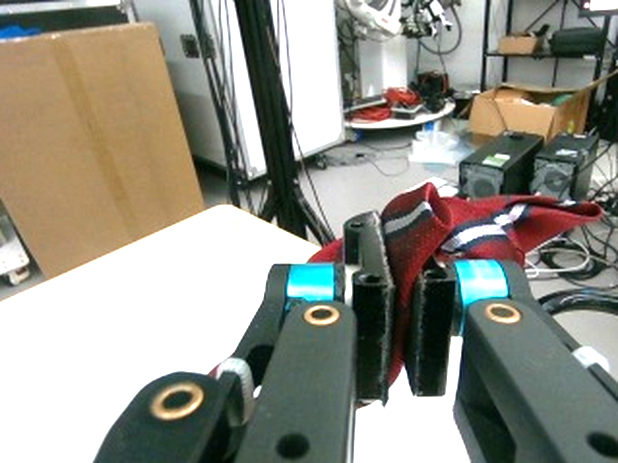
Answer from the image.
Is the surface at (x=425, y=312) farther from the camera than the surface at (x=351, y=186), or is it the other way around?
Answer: the surface at (x=351, y=186)
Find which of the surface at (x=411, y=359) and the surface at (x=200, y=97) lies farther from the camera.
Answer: the surface at (x=200, y=97)
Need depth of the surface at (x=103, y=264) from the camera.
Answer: 61.2 centimeters
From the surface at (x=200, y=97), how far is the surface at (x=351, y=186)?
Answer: 91.5 centimeters
